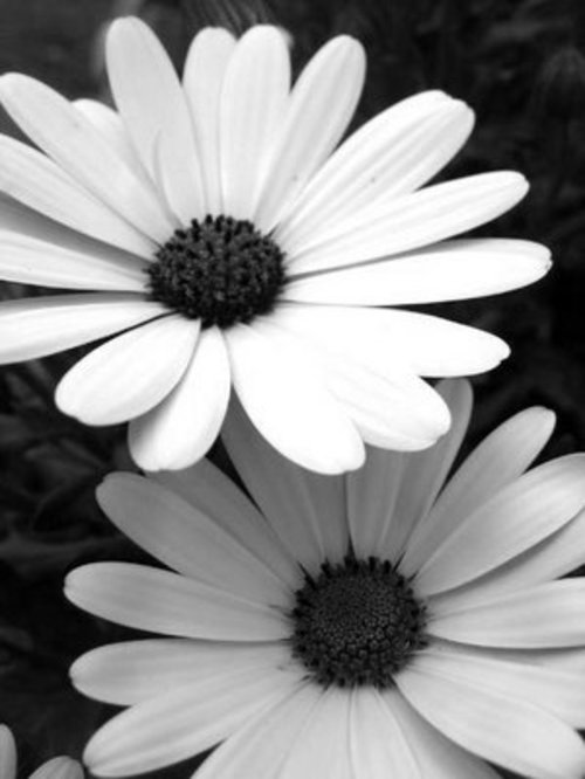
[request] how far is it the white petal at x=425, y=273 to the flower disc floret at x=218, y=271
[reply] 0.024 metres
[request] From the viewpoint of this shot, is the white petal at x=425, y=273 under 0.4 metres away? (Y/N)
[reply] Y
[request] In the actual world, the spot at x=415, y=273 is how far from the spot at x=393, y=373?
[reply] 0.016 metres
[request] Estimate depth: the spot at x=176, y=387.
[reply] 0.224 metres
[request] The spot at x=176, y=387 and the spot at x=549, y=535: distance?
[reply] 0.039 metres
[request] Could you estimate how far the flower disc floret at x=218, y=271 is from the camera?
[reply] 0.247 metres
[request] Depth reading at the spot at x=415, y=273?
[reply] 0.235 metres
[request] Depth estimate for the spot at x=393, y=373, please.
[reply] 0.223 metres
